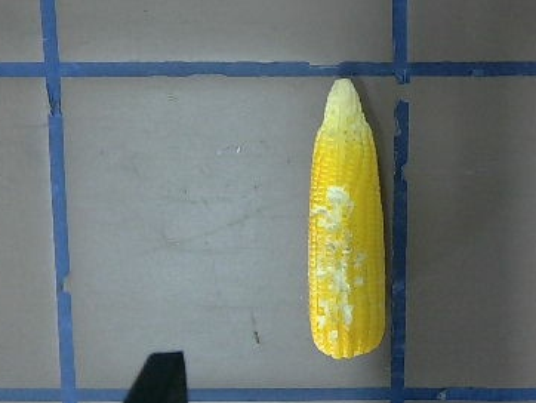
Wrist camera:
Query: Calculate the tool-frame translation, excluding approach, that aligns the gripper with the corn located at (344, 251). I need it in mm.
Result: 10 to the left, 59 down
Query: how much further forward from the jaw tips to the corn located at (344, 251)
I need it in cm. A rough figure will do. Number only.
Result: 28
